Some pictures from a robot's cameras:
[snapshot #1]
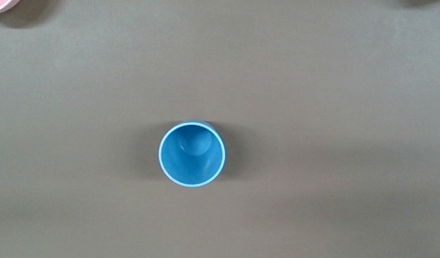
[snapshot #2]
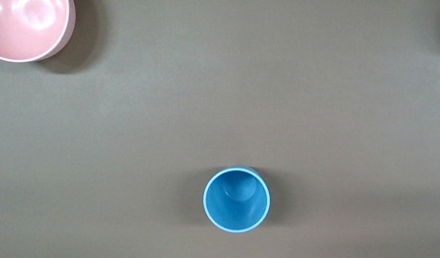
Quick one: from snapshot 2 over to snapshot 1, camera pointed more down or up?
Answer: Down
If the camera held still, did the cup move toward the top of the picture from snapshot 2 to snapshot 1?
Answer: Yes
